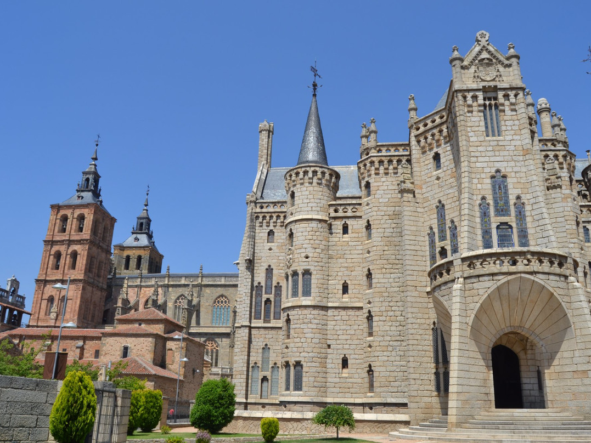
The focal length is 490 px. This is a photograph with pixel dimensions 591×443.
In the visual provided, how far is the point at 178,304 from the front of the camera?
6874cm

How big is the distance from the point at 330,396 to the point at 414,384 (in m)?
5.99

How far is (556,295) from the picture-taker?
21.6 m

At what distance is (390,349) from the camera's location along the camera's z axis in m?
29.5

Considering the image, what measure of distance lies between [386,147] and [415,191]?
4.71 metres

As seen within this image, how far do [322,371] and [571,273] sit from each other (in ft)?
51.9

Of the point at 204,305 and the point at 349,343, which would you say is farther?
the point at 204,305

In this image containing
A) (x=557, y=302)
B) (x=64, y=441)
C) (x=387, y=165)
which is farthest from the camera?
(x=387, y=165)

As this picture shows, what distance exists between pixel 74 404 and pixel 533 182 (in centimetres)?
2249

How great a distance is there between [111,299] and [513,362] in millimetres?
65099

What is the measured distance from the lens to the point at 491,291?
72.4 ft

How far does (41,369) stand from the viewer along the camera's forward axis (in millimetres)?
32707

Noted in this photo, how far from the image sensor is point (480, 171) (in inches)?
1006

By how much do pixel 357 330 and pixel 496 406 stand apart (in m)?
9.60

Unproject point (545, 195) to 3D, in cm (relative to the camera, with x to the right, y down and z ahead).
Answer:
(1262, -131, 2452)

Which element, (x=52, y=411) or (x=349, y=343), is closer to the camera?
(x=52, y=411)

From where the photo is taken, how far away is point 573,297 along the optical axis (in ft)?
71.2

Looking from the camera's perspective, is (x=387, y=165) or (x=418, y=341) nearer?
(x=418, y=341)

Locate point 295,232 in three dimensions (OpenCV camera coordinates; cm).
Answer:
(0, 80, 3453)

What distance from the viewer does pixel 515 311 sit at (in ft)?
73.6

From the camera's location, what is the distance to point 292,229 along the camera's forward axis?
115 feet

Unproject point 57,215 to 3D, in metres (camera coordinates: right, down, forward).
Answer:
(-37.55, -0.90, 76.60)

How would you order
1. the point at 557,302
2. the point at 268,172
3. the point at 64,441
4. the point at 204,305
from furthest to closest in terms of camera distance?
1. the point at 204,305
2. the point at 268,172
3. the point at 557,302
4. the point at 64,441
